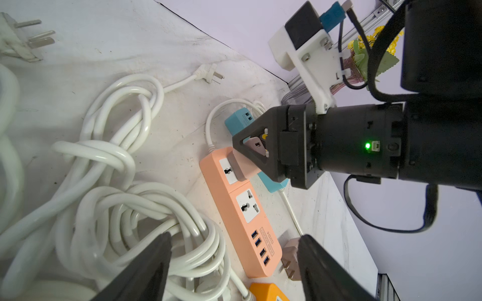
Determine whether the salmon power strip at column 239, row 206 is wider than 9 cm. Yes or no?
no

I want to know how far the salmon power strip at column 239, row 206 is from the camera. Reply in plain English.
The salmon power strip at column 239, row 206 lies at roughly 21.8 cm from the camera.

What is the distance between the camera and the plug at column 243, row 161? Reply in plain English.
In camera coordinates, the plug at column 243, row 161 has a depth of 22.2 cm.

